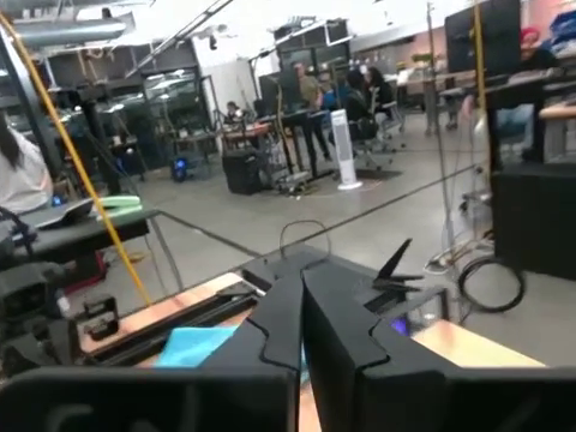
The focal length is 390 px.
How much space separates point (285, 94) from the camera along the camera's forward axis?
17.248 feet

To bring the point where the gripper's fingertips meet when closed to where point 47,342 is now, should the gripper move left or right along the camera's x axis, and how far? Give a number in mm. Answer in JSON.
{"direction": "left", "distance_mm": 256}

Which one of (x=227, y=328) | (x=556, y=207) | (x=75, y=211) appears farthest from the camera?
(x=556, y=207)

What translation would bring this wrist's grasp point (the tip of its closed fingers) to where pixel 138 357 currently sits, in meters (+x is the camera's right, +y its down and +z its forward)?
(-0.251, 0.212, 0.521)

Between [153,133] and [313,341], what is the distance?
5888mm

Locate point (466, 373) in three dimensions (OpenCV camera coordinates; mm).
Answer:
(17, 15, 37)

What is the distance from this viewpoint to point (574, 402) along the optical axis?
37 millimetres

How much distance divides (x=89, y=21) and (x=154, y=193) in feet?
7.977

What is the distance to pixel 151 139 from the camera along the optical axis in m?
5.530

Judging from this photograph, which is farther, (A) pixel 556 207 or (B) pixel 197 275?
(B) pixel 197 275

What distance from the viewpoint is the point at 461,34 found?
2.818 m

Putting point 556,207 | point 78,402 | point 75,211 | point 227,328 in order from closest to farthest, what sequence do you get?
point 78,402 → point 227,328 → point 75,211 → point 556,207

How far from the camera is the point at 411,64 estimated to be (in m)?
5.169

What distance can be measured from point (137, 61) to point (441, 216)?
4.400 m

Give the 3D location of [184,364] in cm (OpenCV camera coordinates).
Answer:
(-15.3, 21.8, 56.9)

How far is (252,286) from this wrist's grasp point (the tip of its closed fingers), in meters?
0.696

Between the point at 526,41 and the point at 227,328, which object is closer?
the point at 227,328

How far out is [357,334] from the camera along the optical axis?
70mm

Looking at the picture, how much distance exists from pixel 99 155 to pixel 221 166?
459.0 cm

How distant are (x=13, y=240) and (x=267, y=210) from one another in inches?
159.79

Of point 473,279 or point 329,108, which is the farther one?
point 329,108

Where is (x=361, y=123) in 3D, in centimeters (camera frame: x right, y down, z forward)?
(96.7, -123.0, 525.6)

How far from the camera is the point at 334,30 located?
5178 mm

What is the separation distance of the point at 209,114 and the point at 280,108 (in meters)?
1.095

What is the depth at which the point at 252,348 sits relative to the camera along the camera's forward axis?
64 mm

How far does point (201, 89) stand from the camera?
5.465 m

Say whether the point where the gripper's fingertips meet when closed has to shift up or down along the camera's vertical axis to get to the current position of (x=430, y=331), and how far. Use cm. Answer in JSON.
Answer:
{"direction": "down", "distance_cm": 7.9}
